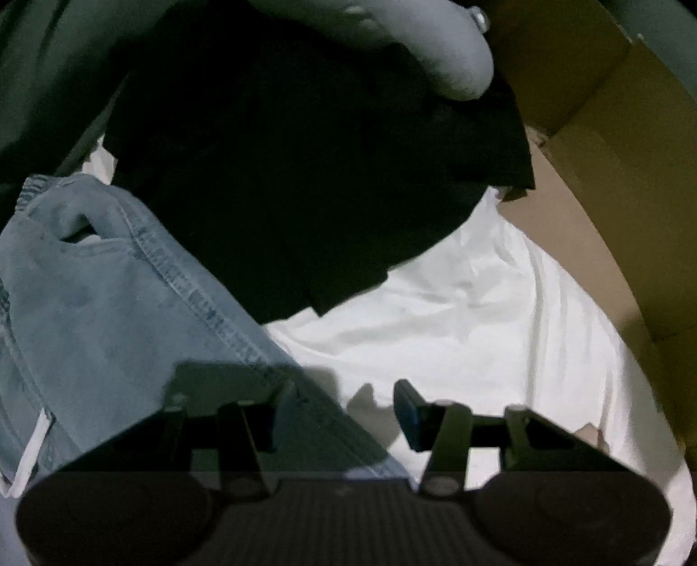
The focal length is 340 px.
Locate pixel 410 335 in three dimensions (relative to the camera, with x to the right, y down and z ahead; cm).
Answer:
(3.9, 3.3, 20.7)

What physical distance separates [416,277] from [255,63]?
0.527 feet

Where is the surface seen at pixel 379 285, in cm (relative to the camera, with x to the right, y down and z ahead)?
(1.9, 0.2, 20.3)

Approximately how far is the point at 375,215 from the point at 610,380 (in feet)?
0.847

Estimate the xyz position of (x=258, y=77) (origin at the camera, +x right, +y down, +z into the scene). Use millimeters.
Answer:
(-47, -111, 152)

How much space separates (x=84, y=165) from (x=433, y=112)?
11.58 inches

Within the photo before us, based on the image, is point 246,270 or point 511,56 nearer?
point 246,270

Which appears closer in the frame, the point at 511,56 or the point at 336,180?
the point at 336,180

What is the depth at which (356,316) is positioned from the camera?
0.664ft

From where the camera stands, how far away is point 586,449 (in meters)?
0.061

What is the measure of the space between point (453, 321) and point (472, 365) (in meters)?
0.033

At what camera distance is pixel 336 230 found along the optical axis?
0.183 m

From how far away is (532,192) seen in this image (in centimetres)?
29.4

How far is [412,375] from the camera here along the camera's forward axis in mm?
203

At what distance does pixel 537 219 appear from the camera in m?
0.282

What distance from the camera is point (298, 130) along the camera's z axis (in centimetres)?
15.9

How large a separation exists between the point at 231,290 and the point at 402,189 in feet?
0.366

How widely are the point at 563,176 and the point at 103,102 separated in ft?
1.504

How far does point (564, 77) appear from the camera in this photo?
0.251m

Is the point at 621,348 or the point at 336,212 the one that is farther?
the point at 621,348

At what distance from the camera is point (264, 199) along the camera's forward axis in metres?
0.170
